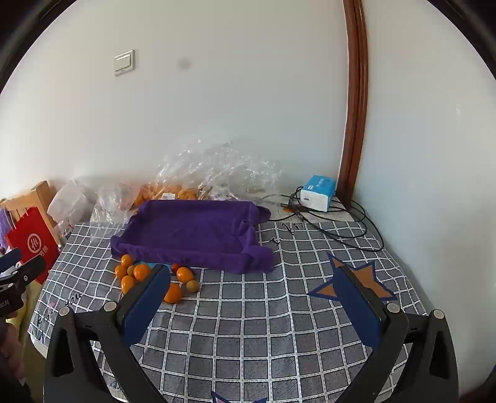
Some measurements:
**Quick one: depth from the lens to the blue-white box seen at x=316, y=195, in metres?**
Close to 0.542 m.

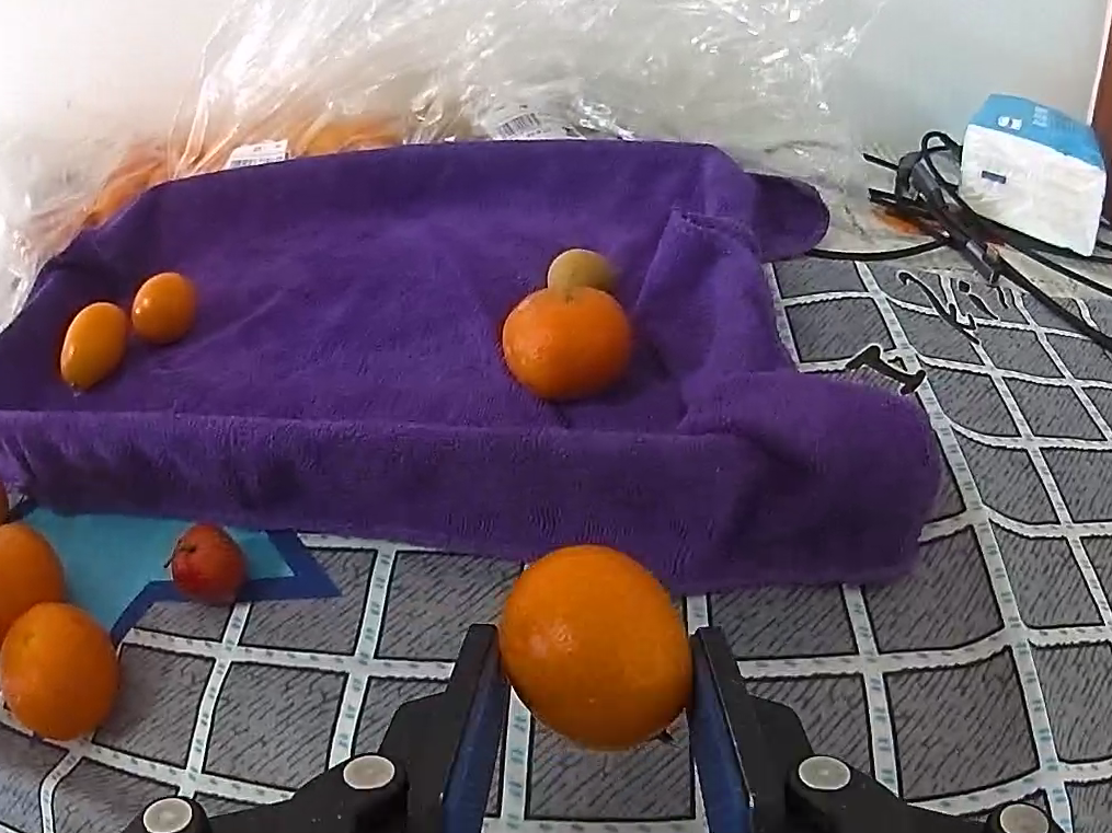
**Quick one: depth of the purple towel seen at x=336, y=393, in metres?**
Close to 0.225 m.

